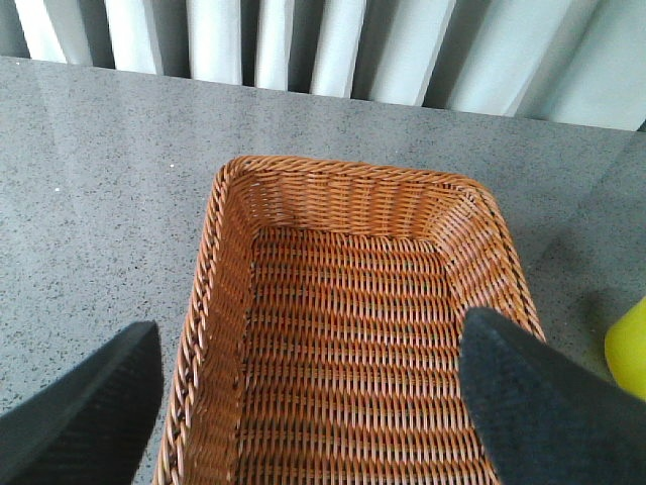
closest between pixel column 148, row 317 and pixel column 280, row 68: pixel column 148, row 317
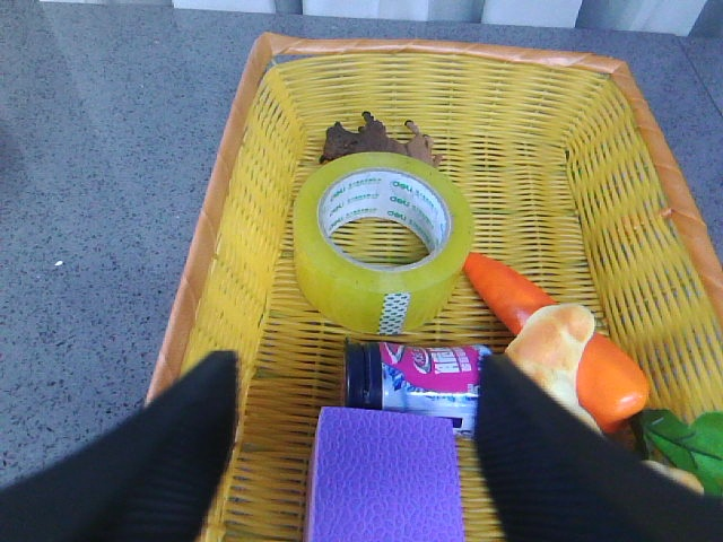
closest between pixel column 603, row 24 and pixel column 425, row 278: pixel column 425, row 278
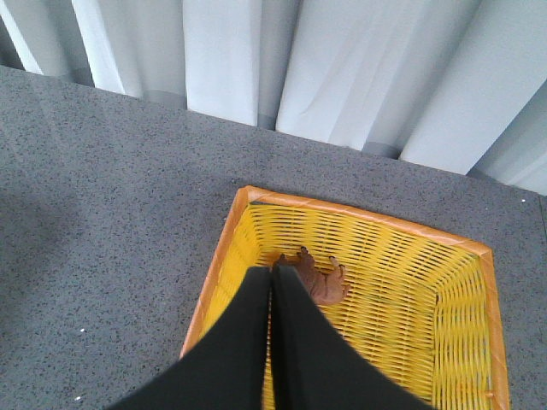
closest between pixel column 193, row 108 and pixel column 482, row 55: pixel column 482, row 55
